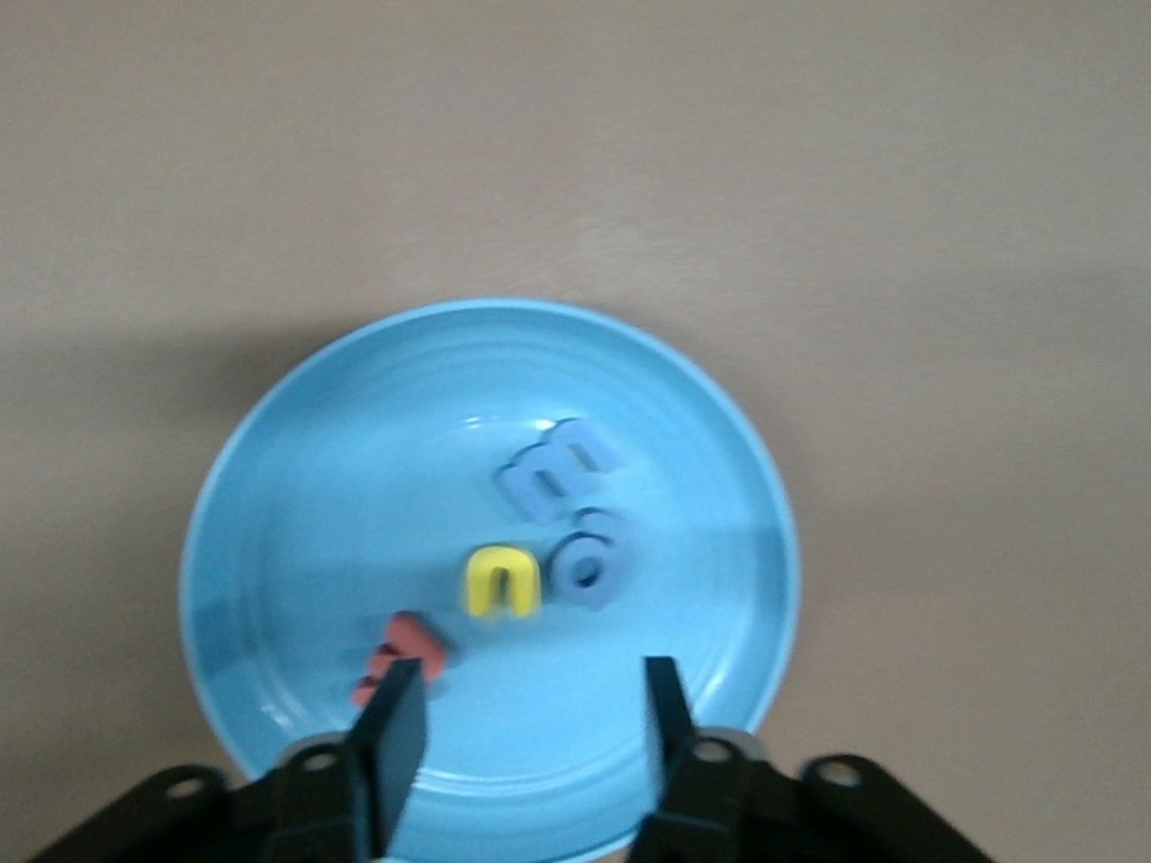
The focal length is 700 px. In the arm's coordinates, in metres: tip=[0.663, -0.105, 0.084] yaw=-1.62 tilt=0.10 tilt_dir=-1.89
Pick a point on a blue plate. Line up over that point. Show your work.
Blue plate: pixel (346, 507)
Spot straight below the gripper: (525, 580)
Error right in the picture ≈ -0.060 m
Error up in the picture ≈ 0.025 m
Picture right, in the arm's axes = (cos(yaw), sin(yaw)) = (cos(-1.62), sin(-1.62)) = (-0.049, -0.999)
Picture up, in the arm's axes = (-sin(yaw), cos(yaw)) = (0.999, -0.049)
Move = error right × picture right + error up × picture up = -0.060 × (-0.049, -0.999) + 0.025 × (0.999, -0.049) = (0.028, 0.059) m
New position = tip + move = (0.663, -0.105) + (0.028, 0.059) = (0.691, -0.046) m
Length of the move = √(0.028² + 0.059²) = 0.065 m
Lined up before the move (within 0.02 m)? 0.065 ≥ 0.02, so no
